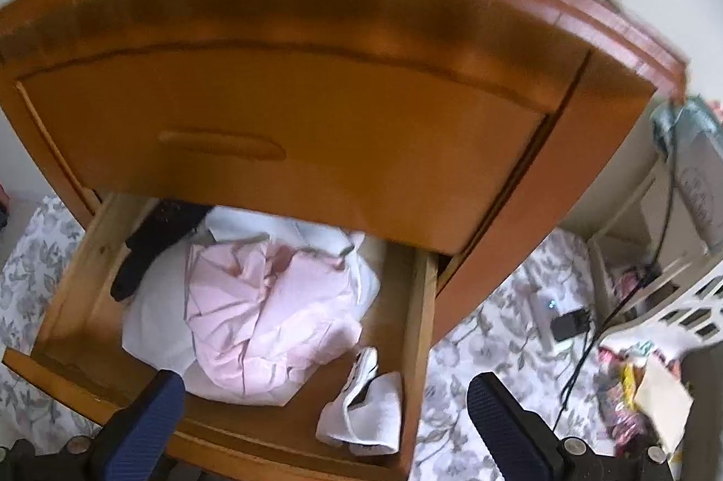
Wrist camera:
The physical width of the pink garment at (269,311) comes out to 146 mm.
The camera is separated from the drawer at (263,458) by 201 mm.
